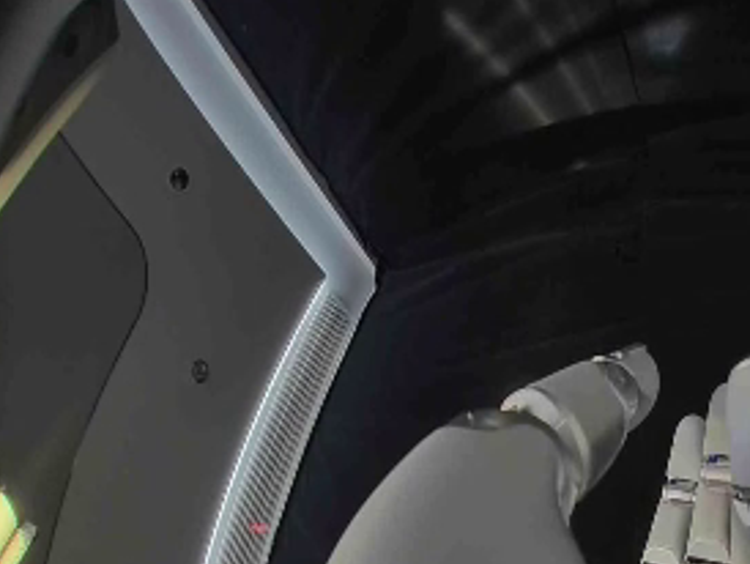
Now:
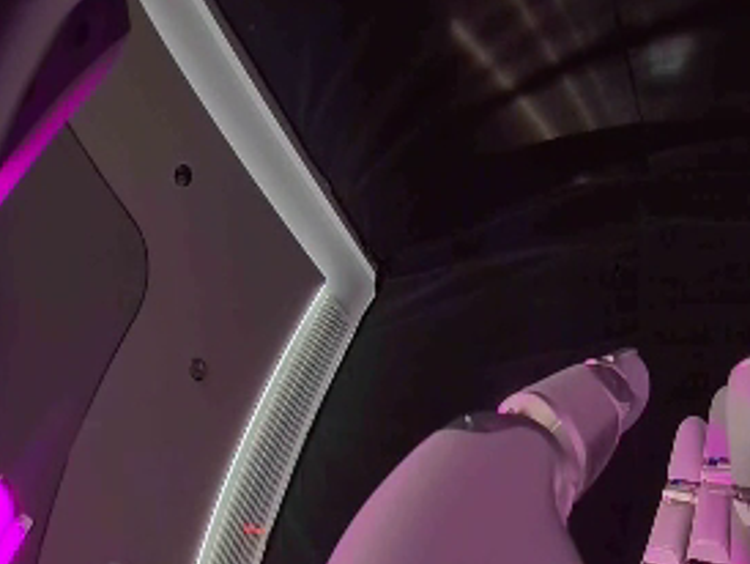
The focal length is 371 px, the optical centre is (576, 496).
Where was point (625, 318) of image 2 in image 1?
[628, 305]
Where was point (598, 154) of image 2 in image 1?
[596, 139]
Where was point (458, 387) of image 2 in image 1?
[463, 380]
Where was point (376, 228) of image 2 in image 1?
[375, 223]
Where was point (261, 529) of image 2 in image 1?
[266, 529]
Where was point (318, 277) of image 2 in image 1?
[318, 274]
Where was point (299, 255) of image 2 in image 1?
[299, 253]
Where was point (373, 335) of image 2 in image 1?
[375, 330]
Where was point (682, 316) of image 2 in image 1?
[685, 299]
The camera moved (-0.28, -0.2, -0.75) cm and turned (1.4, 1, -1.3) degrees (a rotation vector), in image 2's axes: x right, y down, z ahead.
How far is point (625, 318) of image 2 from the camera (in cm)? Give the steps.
In image 1: (628, 305)
Lens distortion: too large to triangulate
Depth ≈ 92.4 cm
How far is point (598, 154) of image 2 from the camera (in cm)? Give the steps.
In image 1: (596, 139)
Lens distortion: too large to triangulate
Depth ≈ 112.7 cm
